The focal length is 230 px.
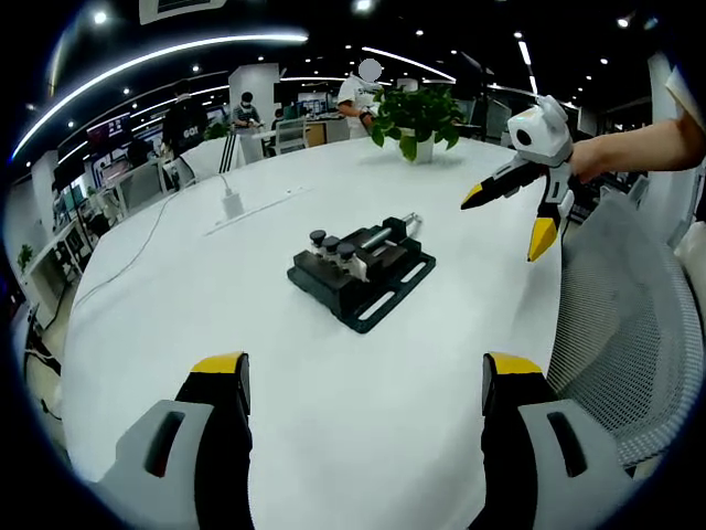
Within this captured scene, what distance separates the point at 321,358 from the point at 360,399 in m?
0.054

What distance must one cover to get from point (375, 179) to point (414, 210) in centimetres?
22.4

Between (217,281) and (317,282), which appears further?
(217,281)

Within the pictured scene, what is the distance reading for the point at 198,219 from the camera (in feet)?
1.577

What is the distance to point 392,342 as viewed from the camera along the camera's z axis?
0.211 metres

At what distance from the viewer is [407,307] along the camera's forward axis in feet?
0.808

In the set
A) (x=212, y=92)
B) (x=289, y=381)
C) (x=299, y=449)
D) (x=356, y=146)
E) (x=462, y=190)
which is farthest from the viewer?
(x=212, y=92)

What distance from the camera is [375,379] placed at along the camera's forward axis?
0.181 metres

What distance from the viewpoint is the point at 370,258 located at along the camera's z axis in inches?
9.76

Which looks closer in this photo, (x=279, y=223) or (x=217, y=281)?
(x=217, y=281)

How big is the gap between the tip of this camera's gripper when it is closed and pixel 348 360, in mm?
89

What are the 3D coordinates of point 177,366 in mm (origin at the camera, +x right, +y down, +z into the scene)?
(-199, 117, 174)

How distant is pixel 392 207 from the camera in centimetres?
46.3

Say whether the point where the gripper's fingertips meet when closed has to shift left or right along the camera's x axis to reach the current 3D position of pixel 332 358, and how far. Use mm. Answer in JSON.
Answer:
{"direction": "left", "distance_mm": 29}

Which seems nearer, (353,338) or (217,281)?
(353,338)

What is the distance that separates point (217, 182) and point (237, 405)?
0.937 m

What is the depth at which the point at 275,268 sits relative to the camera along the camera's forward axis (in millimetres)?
309

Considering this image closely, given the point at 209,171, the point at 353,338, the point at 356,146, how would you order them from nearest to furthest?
the point at 353,338 < the point at 209,171 < the point at 356,146

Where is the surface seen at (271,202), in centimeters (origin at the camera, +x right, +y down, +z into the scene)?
(-21.0, -13.1, 51.5)

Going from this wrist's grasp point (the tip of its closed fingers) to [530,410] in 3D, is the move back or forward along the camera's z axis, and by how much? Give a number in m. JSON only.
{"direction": "back", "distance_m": 0.067}

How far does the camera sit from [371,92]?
1384 millimetres

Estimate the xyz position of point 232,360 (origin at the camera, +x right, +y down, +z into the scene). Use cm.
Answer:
(-6.0, 4.8, 9.0)

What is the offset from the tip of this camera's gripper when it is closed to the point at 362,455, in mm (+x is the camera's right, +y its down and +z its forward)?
(-2, 86, 10)

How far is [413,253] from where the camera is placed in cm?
29.8

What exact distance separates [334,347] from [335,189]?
1.443 feet

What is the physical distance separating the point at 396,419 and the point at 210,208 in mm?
645

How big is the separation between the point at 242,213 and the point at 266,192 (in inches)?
5.58
